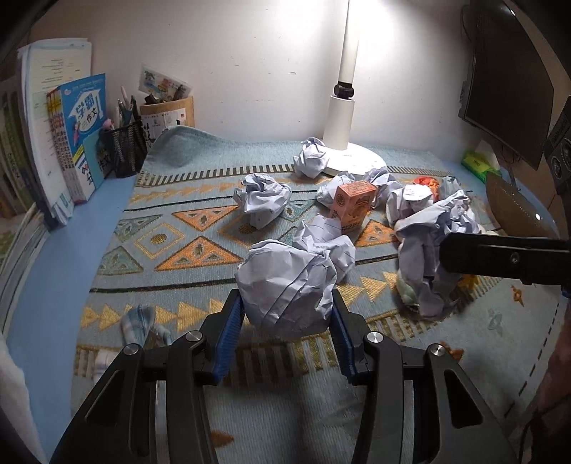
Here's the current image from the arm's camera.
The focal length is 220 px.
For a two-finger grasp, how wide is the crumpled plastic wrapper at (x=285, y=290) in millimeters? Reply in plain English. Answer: About 51mm.
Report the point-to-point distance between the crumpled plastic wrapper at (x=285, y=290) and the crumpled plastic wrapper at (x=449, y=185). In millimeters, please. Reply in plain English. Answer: The distance is about 290mm.
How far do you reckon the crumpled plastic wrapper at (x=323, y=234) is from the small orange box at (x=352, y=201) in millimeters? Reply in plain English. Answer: Around 42mm, point to point.
